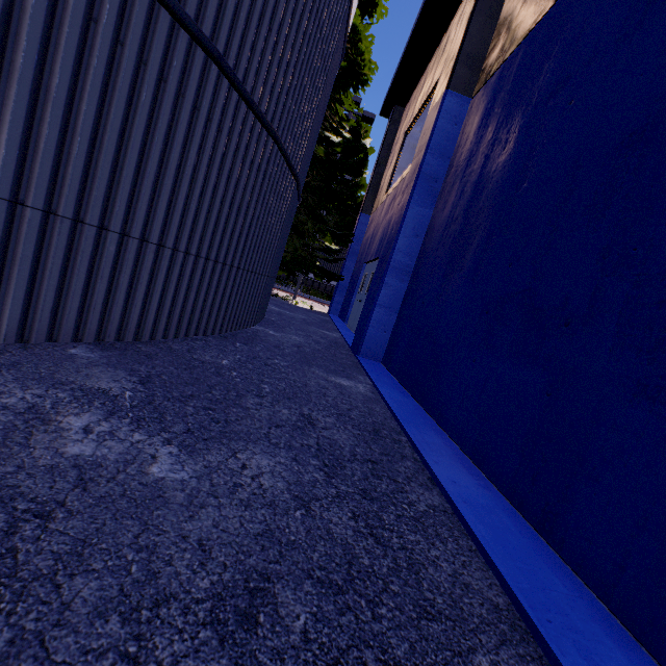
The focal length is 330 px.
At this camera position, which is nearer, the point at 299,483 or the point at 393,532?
the point at 393,532

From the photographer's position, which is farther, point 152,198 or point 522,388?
point 152,198

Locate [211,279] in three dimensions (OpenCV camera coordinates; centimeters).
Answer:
(-151, -67, 414)

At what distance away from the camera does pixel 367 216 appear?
1580 centimetres

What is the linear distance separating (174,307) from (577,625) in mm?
3883

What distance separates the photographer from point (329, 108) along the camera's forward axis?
44.6 ft

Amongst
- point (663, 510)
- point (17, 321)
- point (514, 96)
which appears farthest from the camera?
point (514, 96)

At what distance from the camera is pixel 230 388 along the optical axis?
288 cm

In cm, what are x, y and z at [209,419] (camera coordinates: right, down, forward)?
(-82, 58, 222)

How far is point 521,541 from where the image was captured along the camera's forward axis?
74.3 inches

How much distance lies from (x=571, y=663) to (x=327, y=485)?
3.88 ft

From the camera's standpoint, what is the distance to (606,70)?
2.68m

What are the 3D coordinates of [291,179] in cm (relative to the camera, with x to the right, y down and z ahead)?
(-70, -262, 568)

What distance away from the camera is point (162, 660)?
88 centimetres

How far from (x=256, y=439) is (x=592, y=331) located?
223 cm

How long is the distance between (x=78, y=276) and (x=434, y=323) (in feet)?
12.8

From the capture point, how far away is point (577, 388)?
2.06 meters

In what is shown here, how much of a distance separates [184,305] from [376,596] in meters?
3.42

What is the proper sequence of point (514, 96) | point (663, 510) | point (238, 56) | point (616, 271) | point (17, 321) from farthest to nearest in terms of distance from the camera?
point (514, 96), point (238, 56), point (17, 321), point (616, 271), point (663, 510)

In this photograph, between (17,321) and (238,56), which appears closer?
(17,321)

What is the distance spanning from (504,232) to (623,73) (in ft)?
4.53

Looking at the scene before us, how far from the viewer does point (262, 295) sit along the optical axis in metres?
6.20

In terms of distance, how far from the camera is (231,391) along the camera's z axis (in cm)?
281
